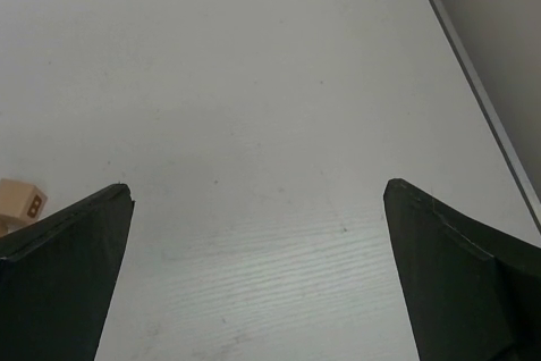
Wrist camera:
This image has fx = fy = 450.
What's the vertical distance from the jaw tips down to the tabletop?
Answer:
~24.4 centimeters
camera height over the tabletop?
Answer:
~38.4 centimeters
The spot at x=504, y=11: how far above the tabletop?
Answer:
~3.3 centimeters
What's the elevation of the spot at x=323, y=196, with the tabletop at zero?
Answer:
~0.0 centimeters
